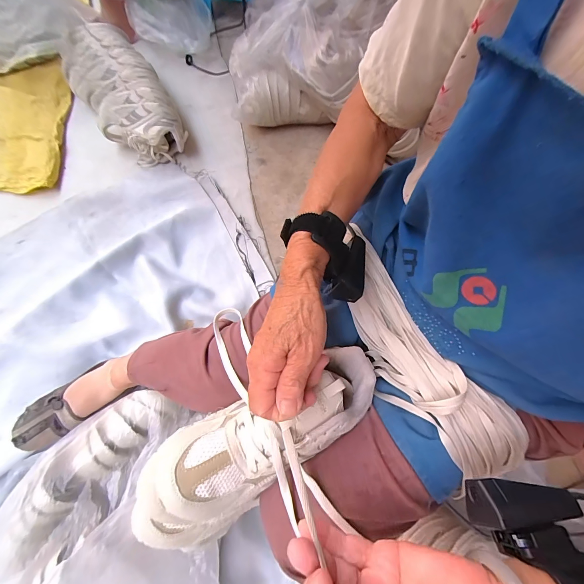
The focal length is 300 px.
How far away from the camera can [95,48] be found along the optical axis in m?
0.863

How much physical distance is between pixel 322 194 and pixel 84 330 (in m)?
0.688

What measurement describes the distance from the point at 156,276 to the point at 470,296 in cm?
67.0

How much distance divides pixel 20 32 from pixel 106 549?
4.081 feet

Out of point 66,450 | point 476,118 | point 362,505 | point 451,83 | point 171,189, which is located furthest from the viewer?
point 171,189

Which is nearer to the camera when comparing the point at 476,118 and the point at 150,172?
the point at 476,118

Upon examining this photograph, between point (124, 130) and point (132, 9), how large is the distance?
50.7 cm

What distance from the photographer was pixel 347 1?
0.699 meters

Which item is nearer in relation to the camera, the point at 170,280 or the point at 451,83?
the point at 451,83

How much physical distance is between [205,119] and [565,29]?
40.17 inches

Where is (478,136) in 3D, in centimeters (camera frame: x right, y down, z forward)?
(12.2, -10.2, 19.3)

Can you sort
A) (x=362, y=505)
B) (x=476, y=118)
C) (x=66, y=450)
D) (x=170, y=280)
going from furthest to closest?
1. (x=170, y=280)
2. (x=66, y=450)
3. (x=362, y=505)
4. (x=476, y=118)

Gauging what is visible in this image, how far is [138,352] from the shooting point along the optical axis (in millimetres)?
497

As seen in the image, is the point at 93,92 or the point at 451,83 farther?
the point at 93,92

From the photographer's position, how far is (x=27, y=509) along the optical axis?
16.41 inches

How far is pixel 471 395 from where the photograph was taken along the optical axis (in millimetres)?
296

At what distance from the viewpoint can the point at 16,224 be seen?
797 millimetres

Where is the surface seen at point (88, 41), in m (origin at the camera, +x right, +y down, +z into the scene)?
(-0.608, -0.750, 0.883)

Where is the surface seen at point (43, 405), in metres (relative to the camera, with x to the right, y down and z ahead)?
(-0.448, 0.205, 0.532)

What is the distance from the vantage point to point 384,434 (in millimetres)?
298

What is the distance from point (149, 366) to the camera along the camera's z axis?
0.434 meters

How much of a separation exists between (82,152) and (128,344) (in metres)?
0.606

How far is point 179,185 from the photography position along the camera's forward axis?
82.9cm
